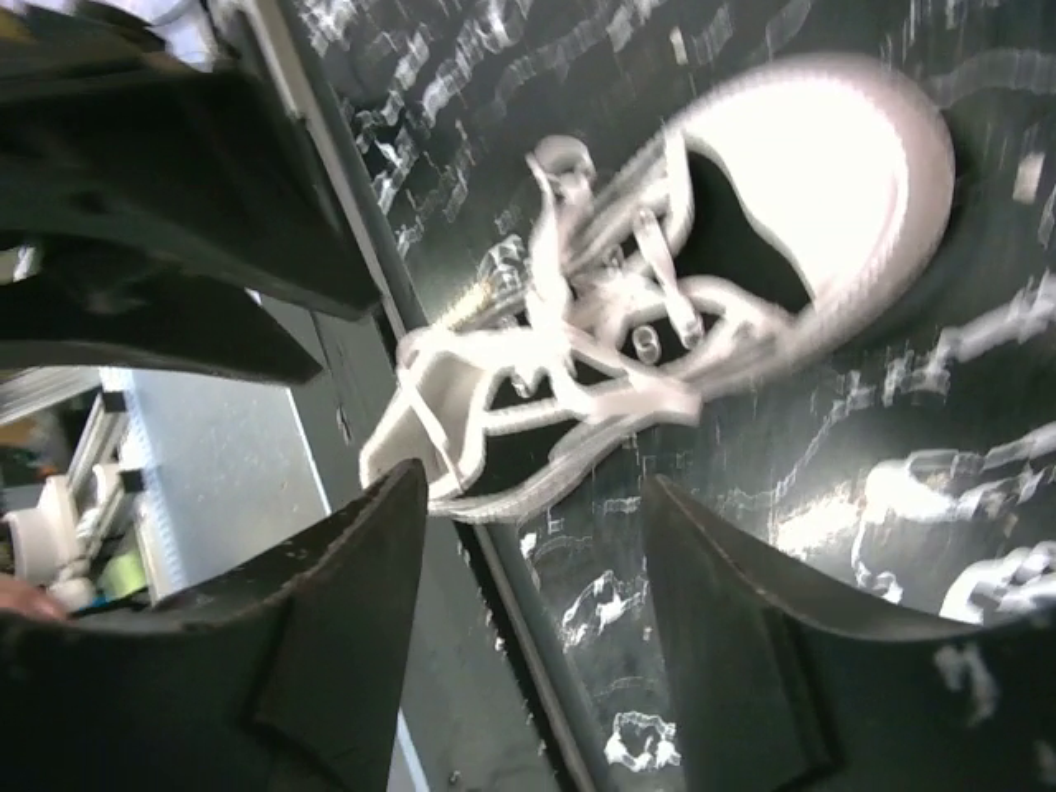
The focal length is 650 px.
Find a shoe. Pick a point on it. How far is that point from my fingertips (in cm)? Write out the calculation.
Where the fingertips would meet: at (527, 487), depth: about 14.9 cm
Shoe: at (636, 330), depth: about 21.3 cm
Forward = object depth - fingertip depth = 21.3 - 14.9 = 6.4 cm
Right of the fingertips: about 3.5 cm
Down from the fingertips: about -4.3 cm
Distance = sqrt(forward^2 + right^2 + down^2) = sqrt(6.4^2 + 3.5^2 + (-4.3)^2) = 8.5 cm
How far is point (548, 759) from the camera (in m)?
0.336
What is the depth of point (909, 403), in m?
0.210
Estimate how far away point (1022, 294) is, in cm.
18.7
